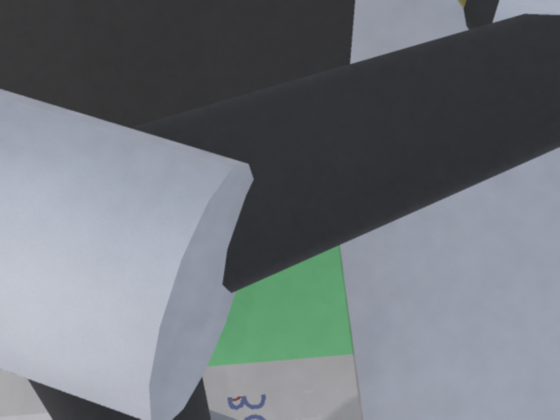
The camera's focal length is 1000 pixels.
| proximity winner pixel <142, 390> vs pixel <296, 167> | pixel <142, 390> |
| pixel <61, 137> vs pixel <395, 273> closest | pixel <61, 137> |
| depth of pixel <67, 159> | 0.334 metres |
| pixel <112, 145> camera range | 0.344 metres |
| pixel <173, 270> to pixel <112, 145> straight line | 0.056 metres |
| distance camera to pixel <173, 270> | 0.315 metres |
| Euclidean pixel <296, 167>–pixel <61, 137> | 0.095 metres |
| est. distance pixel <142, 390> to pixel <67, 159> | 0.080 metres |
